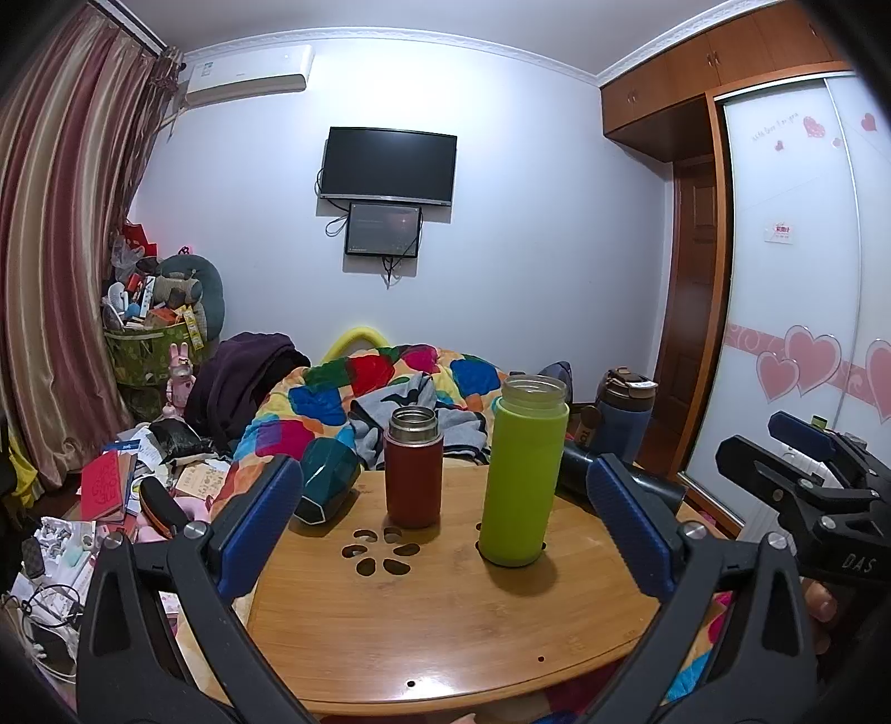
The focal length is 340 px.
Q: From the camera's view, does putting your hand on the right side of the lime green bottle at (522,471) and pushing move the lime green bottle at (522,471) toward the dark teal cup at (326,488)?
A: Yes
Q: If a detector's box slid from the lime green bottle at (522,471) onto the dark teal cup at (326,488) by mistake, did it slide left or right?
A: Left
